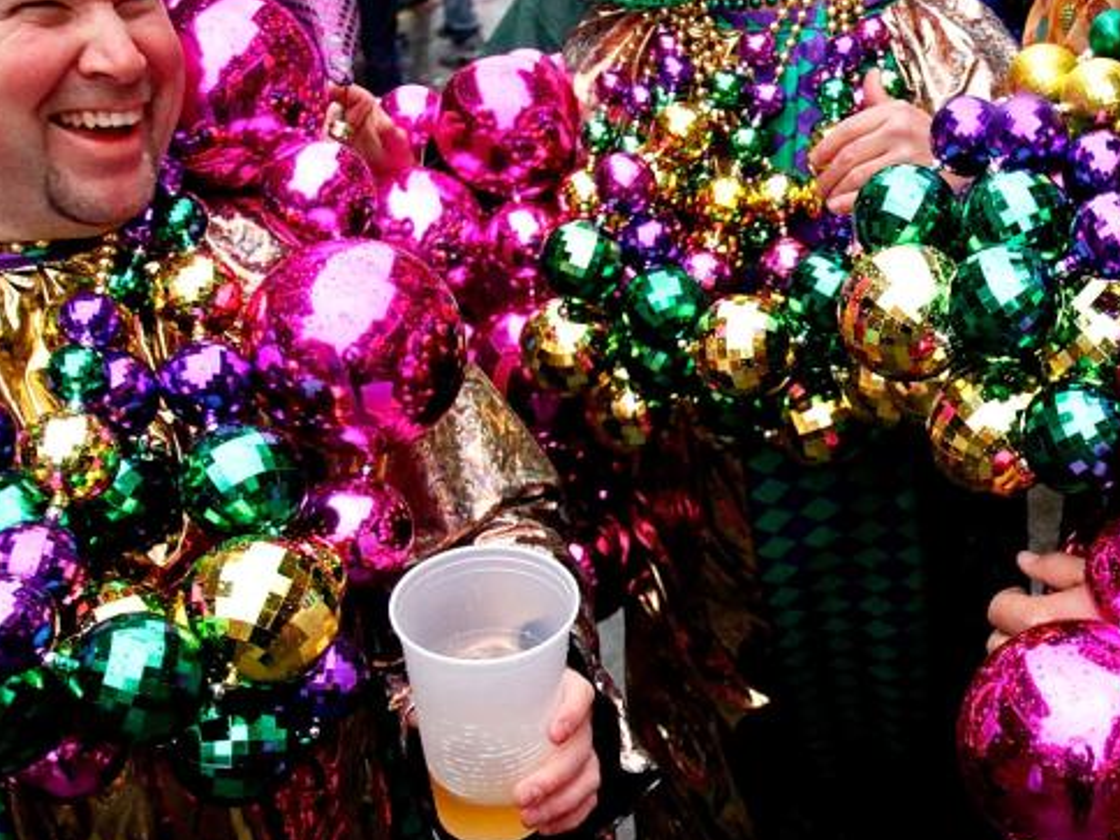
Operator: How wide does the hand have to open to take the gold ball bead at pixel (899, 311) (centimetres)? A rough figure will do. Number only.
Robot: 7
